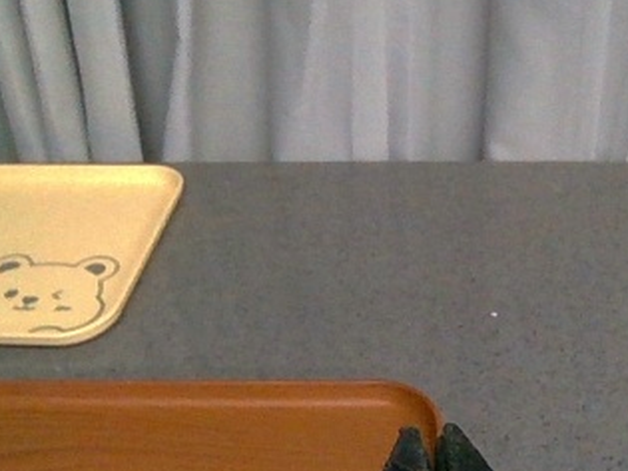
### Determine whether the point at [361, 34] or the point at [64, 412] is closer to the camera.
point at [64, 412]

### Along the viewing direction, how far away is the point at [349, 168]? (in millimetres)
692

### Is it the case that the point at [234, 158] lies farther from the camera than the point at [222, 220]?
yes

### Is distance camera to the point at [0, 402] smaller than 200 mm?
no

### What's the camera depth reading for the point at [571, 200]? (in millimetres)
620

